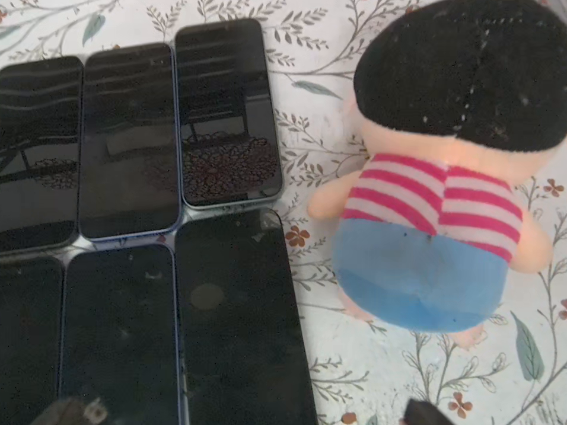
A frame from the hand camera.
Query: How far does the surface at (213, 18) lie from the point of view of this shot? (Unit: millimetres)
Result: I'd estimate 327 mm.
Query: Let me know the depth of the surface at (343, 26). (Unit: millimetres)
Result: It's roughly 325 mm from the lens.
Query: Give me the range from the camera to the surface at (368, 9). (Unit: millimetres)
Result: Somewhere near 332 mm.
Query: Give me the range from the camera to the surface at (107, 5). (Unit: millimetres)
Result: About 329 mm from the camera.
Query: Which of the surface at (112, 123) or the surface at (299, 6) is the shorter distance from the camera?
Result: The surface at (112, 123) is closest.
Query: How far off is the surface at (560, 230) from whoever took this picture? (Unit: millimetres)
Result: Maybe 274 mm.
